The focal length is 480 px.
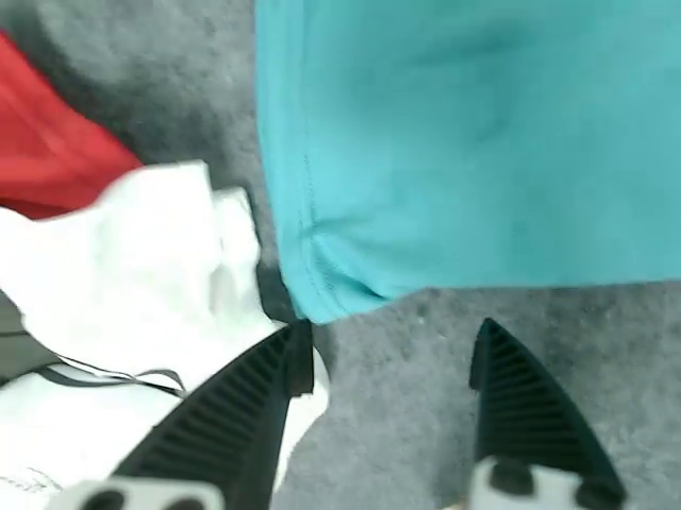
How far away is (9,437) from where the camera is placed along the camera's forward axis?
22.0 cm

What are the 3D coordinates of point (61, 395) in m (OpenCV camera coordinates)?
(-0.126, 0.064, 0.218)

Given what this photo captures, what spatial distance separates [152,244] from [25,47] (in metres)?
0.107

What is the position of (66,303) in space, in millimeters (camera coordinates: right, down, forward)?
(-106, 19, 188)

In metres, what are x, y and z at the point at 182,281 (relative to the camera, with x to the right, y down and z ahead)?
(-0.067, 0.011, 0.206)

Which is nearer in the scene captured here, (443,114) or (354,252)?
(443,114)

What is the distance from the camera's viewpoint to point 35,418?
0.218 metres

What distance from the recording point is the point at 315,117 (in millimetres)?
206

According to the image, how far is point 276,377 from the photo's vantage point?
4.22 inches

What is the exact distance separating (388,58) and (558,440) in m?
0.158

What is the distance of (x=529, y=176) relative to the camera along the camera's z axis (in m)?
0.203

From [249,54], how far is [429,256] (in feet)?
0.392

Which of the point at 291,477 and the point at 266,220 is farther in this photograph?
the point at 291,477

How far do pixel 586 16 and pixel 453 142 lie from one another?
0.226 ft

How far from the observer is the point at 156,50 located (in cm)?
20.7

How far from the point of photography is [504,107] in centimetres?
19.7

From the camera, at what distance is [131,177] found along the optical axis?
6.74 inches

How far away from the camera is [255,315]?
0.714 feet

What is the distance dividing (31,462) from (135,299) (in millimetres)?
105

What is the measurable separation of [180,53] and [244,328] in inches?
4.82

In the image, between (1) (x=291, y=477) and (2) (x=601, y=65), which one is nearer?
(2) (x=601, y=65)

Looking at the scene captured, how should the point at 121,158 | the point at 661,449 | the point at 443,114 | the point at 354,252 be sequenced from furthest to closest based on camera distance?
the point at 661,449, the point at 354,252, the point at 443,114, the point at 121,158

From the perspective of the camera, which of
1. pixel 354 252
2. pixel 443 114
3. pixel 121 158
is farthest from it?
pixel 354 252
